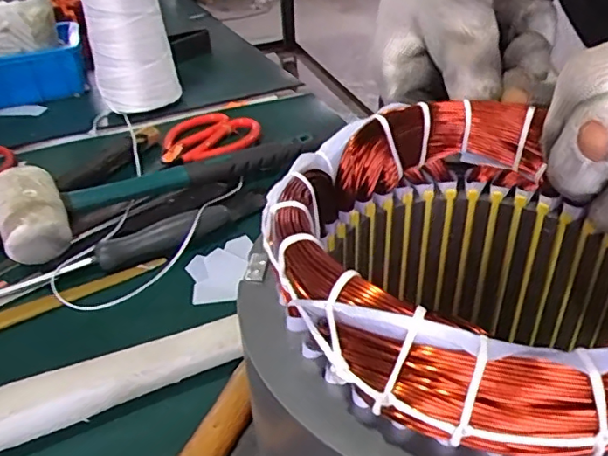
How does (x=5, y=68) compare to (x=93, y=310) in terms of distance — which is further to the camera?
(x=5, y=68)

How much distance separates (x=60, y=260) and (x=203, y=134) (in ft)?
0.700

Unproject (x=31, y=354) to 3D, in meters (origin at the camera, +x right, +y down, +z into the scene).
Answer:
(-0.177, 0.082, 0.357)

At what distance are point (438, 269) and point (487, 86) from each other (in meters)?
0.080

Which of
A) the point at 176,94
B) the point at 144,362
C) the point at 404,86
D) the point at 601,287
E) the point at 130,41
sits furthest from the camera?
the point at 176,94

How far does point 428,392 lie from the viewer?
0.123 metres

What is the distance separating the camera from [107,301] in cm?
38.4

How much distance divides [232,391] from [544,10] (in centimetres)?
23.6

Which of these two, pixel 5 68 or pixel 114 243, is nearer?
pixel 114 243

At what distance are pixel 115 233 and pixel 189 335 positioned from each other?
0.455 feet

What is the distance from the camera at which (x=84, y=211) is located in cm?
44.1

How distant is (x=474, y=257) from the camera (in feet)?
0.783

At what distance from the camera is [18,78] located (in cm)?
62.2

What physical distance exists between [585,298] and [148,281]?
0.292 m

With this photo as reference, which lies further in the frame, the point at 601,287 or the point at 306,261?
the point at 601,287

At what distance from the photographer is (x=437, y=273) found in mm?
246

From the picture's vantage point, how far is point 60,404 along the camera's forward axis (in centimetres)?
29.5

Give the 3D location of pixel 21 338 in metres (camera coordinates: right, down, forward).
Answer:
(-0.187, 0.073, 0.363)

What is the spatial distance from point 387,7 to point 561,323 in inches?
6.11

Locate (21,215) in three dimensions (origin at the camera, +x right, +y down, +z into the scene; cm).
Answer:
(-20.2, -0.9, 39.3)

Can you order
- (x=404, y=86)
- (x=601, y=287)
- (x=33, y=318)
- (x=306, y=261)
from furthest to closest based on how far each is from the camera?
(x=33, y=318)
(x=404, y=86)
(x=601, y=287)
(x=306, y=261)

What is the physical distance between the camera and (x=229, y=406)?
29.2 centimetres

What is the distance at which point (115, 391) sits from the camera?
30.4 cm
